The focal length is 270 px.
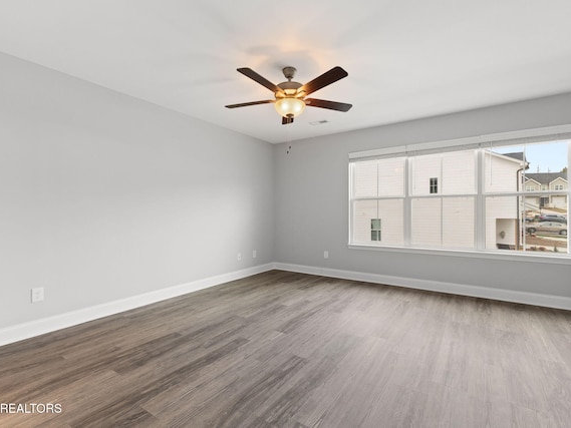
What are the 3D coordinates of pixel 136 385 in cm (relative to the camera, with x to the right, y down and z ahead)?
(-107, 124, 200)

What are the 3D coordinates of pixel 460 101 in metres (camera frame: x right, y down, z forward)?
(2.43, -1.56, 3.74)

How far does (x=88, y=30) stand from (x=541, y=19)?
12.2 ft

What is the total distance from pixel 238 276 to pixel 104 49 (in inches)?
150

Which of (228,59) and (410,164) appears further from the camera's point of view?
(410,164)

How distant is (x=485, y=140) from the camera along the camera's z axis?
3909 mm

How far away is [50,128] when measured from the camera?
298cm

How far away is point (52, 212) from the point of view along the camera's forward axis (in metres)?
2.99

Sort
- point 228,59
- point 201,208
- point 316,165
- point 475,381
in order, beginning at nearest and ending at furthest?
1. point 475,381
2. point 228,59
3. point 201,208
4. point 316,165

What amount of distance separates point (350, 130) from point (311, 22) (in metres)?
3.07

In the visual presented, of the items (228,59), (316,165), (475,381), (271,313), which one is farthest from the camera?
(316,165)

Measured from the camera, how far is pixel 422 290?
14.1ft

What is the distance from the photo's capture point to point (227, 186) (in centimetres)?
501

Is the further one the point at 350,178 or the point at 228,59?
the point at 350,178

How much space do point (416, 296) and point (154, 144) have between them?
439 centimetres

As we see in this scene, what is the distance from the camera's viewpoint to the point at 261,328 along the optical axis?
2.96 metres

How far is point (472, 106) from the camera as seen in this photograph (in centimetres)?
390

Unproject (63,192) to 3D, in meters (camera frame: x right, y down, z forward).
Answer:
(-2.43, -0.23, 3.07)

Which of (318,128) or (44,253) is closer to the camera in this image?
(44,253)

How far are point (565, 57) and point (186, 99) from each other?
4.28m

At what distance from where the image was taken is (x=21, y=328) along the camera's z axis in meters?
2.76

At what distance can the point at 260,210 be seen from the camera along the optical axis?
225 inches

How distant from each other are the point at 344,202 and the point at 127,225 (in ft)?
11.7
